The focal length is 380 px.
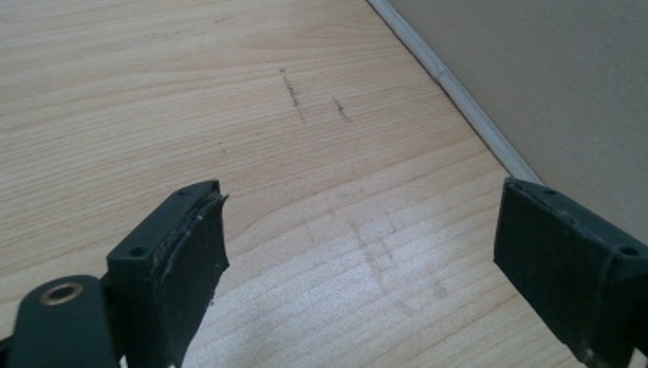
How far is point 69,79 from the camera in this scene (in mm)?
199

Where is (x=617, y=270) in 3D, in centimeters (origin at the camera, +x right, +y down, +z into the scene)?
(5.0, 1.5, 6.5)

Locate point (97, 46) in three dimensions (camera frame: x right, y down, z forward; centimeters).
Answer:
(-13.0, -7.9, 21.4)

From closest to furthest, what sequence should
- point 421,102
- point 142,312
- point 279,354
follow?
point 142,312 → point 279,354 → point 421,102

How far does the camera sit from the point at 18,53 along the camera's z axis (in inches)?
8.15

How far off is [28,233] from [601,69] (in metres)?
0.226

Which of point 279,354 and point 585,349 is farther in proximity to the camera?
point 279,354

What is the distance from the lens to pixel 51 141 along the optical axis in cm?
17.9

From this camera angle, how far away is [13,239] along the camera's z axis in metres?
0.152

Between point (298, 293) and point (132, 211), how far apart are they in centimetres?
8.0

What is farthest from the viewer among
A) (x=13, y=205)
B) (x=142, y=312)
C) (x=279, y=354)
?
(x=13, y=205)

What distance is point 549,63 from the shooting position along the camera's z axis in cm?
14.8

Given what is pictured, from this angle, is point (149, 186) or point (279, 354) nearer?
point (279, 354)

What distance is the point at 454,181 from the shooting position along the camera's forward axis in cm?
17.9

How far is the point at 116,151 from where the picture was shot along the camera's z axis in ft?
0.584

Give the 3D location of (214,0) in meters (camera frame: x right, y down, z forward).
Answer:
(-0.070, -0.118, 0.241)

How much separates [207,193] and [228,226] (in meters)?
0.074

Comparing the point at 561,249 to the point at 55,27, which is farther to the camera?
the point at 55,27

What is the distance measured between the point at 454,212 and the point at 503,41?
78 mm

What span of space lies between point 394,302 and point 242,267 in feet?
0.203

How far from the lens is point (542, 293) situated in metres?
0.082

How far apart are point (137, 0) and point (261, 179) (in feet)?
0.522

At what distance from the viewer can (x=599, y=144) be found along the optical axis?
140mm
